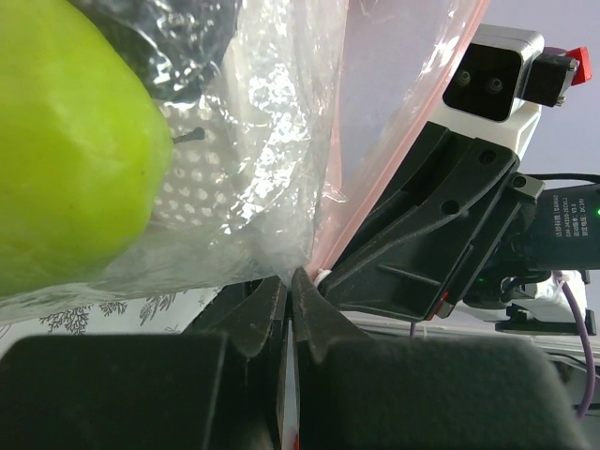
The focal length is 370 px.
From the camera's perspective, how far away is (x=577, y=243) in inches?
8.93

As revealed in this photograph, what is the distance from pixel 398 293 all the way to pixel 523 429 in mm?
171

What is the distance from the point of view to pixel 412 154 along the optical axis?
0.654 feet

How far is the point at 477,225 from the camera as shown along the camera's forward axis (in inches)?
7.38

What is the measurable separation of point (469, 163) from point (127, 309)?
0.216m

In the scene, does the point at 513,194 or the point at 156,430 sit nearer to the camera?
the point at 156,430

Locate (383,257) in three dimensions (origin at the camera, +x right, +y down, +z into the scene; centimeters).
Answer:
(4.2, 1.3, 17.0)

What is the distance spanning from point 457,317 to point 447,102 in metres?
0.651

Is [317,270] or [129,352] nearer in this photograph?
[129,352]

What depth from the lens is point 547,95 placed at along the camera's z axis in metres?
0.191

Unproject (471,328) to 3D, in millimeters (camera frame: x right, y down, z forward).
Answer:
(368, 206, 753)

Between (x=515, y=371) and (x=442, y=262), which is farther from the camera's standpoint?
(x=442, y=262)

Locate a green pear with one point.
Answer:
[66, 151]

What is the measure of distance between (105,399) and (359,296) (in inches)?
5.96

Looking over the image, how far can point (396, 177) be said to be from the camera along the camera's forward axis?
0.194 meters

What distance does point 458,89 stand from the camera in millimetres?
211

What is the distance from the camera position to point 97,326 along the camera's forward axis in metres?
0.207

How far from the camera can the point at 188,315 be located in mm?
306
